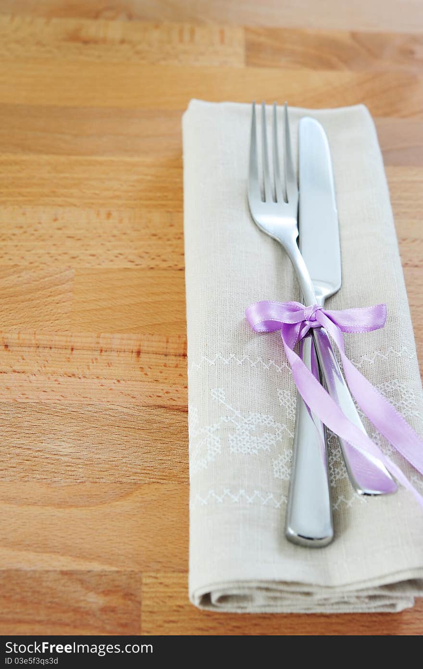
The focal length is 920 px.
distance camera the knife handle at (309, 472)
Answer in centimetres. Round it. About 38 centimetres.
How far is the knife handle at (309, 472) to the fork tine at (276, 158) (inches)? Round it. Close to 7 inches.
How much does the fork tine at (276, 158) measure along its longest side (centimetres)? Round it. It comes to about 5 centimetres.
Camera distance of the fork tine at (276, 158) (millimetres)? 486 millimetres, roughly.
